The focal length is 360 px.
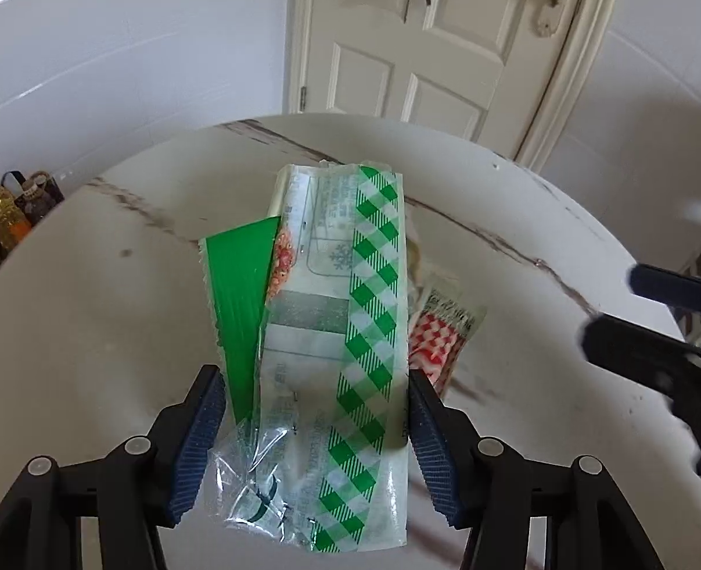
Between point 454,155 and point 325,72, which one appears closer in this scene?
point 454,155

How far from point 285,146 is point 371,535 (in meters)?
0.234

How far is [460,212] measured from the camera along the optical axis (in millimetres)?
223

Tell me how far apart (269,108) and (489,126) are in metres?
0.765

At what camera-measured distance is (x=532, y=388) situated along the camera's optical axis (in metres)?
0.157

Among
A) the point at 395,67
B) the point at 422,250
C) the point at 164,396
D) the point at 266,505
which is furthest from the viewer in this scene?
the point at 395,67

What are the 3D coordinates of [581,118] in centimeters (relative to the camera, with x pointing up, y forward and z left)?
(37.9, 68.4, -56.3)

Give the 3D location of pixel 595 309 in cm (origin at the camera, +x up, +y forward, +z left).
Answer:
(-1.7, 19.2, -15.3)

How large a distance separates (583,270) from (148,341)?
256mm

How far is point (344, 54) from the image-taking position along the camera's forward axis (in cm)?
117.8

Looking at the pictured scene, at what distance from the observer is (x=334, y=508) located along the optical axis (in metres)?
0.087

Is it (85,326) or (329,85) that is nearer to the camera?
(85,326)

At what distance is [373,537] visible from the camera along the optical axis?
3.34 inches

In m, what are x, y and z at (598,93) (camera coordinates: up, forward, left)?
(0.417, 0.614, -0.582)

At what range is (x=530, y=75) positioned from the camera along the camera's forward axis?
28.95 inches

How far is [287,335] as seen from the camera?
3.92 inches

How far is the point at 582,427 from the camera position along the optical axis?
0.147 metres

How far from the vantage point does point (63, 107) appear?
2.235 feet

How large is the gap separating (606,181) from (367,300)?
2.946 ft

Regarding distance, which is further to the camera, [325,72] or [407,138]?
[325,72]

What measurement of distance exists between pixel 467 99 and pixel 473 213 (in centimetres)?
88.9

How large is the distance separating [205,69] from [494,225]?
1.071 m

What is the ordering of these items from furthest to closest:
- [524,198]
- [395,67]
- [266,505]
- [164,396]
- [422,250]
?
[395,67] → [524,198] → [422,250] → [164,396] → [266,505]
